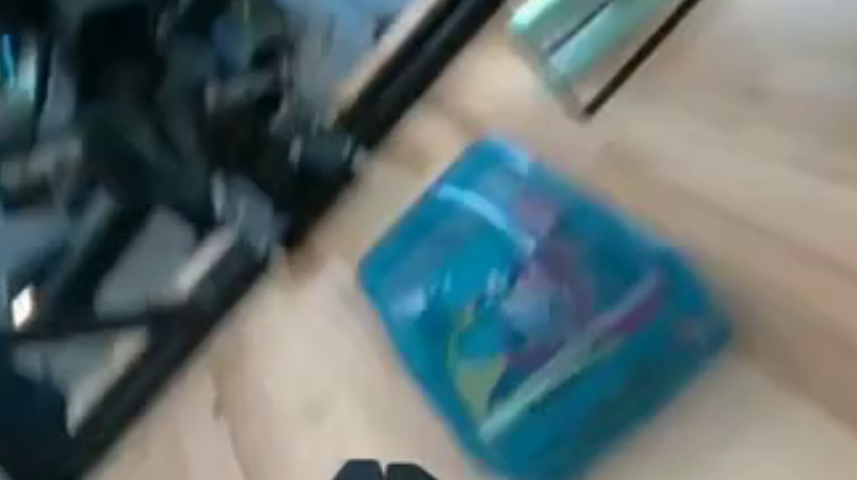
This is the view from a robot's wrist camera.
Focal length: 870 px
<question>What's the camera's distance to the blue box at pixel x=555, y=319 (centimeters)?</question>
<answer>38.1</answer>
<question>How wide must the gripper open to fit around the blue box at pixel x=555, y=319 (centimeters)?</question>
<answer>11.9</answer>
